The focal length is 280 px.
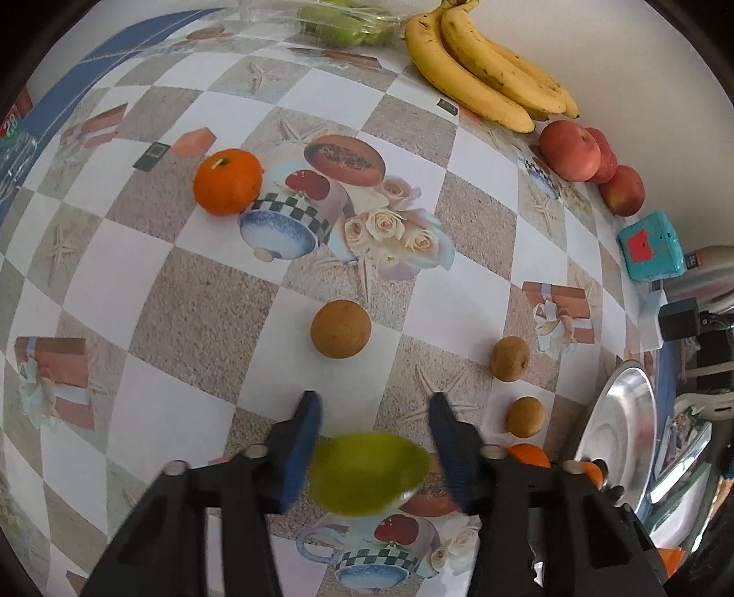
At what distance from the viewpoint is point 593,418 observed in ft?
0.47

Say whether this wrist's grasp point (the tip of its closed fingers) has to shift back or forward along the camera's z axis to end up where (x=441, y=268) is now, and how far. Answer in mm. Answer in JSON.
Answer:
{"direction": "forward", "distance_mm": 30}

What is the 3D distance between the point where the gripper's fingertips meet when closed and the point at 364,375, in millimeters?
12

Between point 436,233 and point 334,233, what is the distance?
0.207ft

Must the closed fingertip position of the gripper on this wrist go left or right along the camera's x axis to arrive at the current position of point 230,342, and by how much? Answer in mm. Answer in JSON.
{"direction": "left", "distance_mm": 67}

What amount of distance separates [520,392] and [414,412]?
0.261 ft

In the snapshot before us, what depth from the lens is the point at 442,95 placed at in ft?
0.65

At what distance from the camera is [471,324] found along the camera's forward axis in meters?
0.16

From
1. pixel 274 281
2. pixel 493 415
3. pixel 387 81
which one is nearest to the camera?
pixel 274 281

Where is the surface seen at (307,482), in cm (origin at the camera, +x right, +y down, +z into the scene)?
(-3.1, 7.7, 11.9)

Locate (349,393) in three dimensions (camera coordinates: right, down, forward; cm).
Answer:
(-1.1, 3.4, 13.4)

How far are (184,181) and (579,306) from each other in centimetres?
30.9

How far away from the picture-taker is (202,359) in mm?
116

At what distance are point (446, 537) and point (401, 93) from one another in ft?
1.08

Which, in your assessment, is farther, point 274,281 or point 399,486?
point 274,281

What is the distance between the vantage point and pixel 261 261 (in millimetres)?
133

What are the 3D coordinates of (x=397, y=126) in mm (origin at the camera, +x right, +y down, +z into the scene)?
(19, -145, 171)

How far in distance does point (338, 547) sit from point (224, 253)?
16.6cm

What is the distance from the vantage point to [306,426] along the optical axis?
0.10m

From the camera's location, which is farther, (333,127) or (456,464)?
(333,127)

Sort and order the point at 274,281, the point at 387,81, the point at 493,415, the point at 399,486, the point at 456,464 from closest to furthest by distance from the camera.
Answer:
the point at 456,464 → the point at 399,486 → the point at 274,281 → the point at 493,415 → the point at 387,81

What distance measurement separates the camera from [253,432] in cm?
11.7

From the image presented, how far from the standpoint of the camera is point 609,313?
216 mm

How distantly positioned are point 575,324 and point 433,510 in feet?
0.59

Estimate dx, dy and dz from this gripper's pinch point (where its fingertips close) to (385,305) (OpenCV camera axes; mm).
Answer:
(7, -44, 17)

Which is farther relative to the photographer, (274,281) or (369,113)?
(369,113)

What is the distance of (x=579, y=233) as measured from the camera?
0.719 ft
